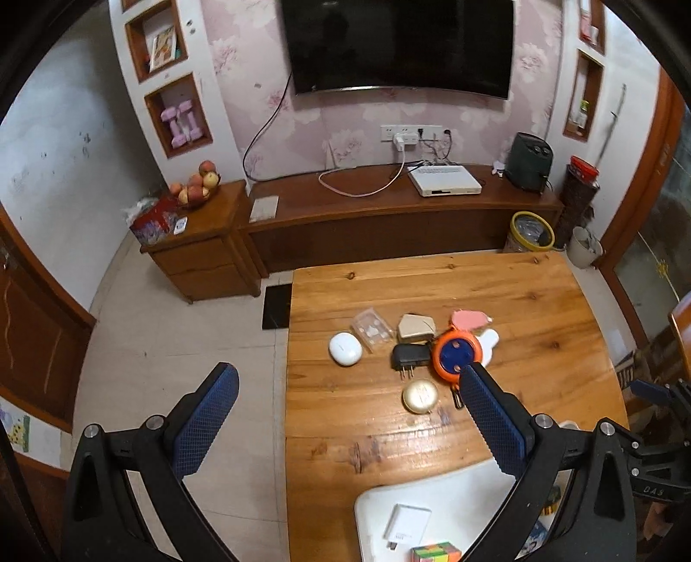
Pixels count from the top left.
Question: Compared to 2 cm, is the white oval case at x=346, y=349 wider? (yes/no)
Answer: yes

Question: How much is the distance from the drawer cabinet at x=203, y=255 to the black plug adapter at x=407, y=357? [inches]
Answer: approximately 39.2 in

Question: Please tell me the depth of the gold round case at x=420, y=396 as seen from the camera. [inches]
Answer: approximately 13.3 in

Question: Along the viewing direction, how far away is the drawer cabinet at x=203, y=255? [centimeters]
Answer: approximately 102.6 cm

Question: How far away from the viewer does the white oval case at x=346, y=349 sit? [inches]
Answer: approximately 15.2 in

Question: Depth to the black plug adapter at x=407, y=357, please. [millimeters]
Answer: approximately 367 mm

